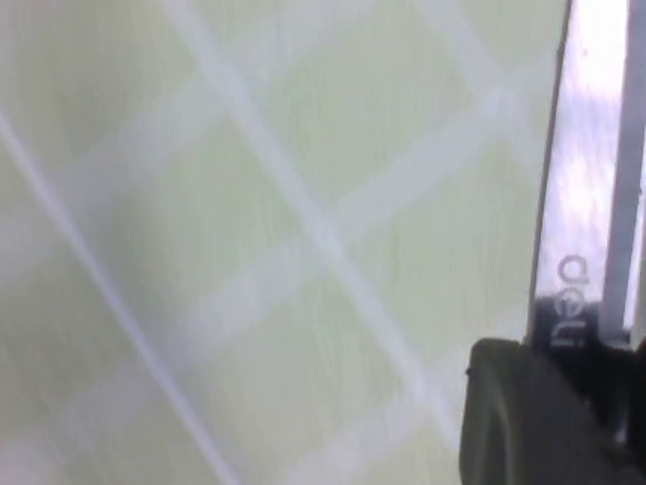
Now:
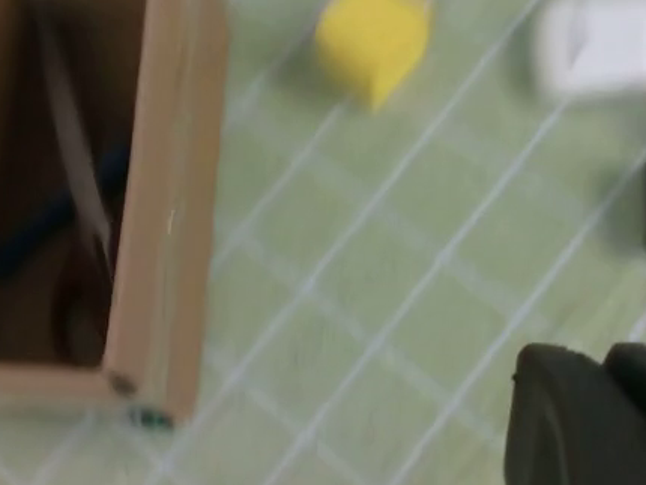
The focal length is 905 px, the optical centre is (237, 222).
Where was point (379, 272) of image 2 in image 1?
[122, 254]
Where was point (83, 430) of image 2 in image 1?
out of view
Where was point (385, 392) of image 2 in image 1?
[63, 471]
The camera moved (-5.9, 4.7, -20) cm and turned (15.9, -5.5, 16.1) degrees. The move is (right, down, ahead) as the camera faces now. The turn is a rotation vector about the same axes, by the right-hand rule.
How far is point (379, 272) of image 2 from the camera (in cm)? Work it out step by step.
Match in image 1: (122, 254)
Lens distortion: small
With the camera's turn undone = (122, 254) rotated by (-15.9, 5.5, -16.1) degrees = (255, 531)
Parallax in y = 531 - 272 = 259 px
Pixels from centre = 531 - 222 = 309 px
Depth = (focal length * move down - pixels from centre * move ahead) / parallax = (905 * 4.7 - 309 * (-20)) / 259 = (4253.5 - (-6180)) / 259 = 10433.5 / 259 = 40.3 cm
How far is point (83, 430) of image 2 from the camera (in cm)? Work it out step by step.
Match in image 1: out of view, so can't triangulate
Depth by eye ≈ 42.5 cm
